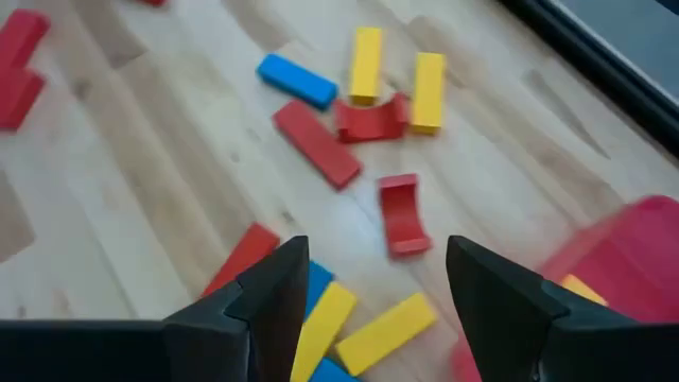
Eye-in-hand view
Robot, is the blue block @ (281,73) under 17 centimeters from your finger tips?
no
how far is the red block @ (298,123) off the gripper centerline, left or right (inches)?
left by 2.1 inches
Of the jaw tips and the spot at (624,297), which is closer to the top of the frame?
the jaw tips
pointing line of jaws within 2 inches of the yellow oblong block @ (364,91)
yes
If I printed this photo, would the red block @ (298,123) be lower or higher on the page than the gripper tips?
higher
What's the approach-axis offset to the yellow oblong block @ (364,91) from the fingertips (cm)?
22.7 centimeters
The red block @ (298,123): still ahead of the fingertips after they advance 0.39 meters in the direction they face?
no
